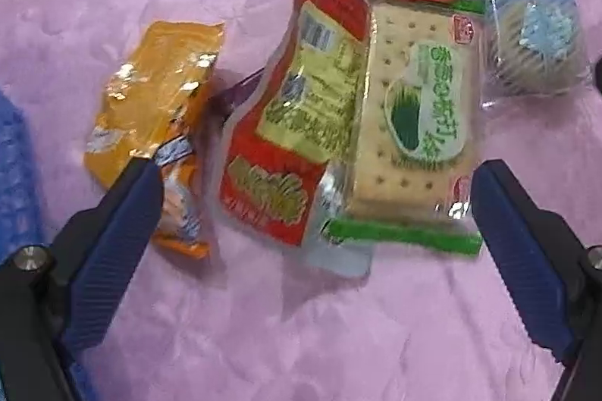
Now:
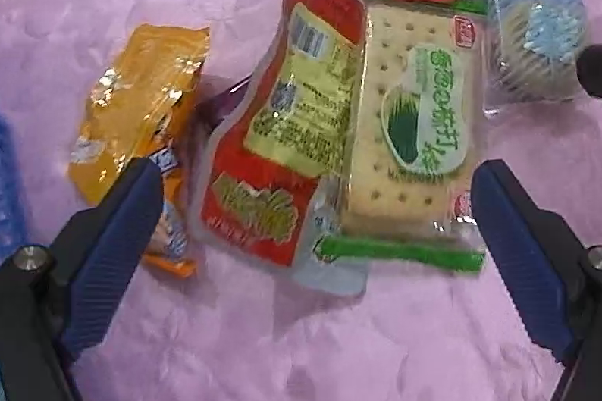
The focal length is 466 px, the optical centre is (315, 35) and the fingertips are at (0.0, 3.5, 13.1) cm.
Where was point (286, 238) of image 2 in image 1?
[296, 220]
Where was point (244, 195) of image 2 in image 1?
[257, 178]
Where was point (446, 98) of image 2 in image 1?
[445, 91]
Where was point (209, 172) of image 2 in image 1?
[224, 158]
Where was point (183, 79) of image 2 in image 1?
[197, 72]
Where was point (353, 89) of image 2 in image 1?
[358, 82]
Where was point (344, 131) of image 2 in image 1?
[350, 120]
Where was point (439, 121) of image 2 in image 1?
[439, 112]
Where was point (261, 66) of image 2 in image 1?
[271, 60]
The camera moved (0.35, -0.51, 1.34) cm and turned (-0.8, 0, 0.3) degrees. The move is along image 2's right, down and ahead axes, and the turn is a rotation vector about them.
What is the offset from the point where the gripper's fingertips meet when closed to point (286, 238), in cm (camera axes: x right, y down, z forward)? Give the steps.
Match in image 1: (296, 220)
Lens distortion: too large to triangulate
Estimated depth ≈ 16.7 cm
Right of the camera ≈ -1.1 cm
Down from the camera ≈ 7.8 cm
Offset = (right, down, depth) − fingertips = (-1.1, 7.8, 16.7) − (0.0, 3.5, 13.1) = (-1.1, 4.3, 3.6) cm
Between the fingers? no
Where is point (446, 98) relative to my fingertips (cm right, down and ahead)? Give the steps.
Match in image 1: (445, 91)
Lens distortion: too large to triangulate
Estimated depth ≈ 19.9 cm
Right of the camera ≈ 5.8 cm
Down from the camera ≈ 2.8 cm
Offset = (right, down, depth) − fingertips = (5.8, 2.8, 19.9) − (0.0, 3.5, 13.1) = (5.8, -0.7, 6.8) cm
Between the fingers? no
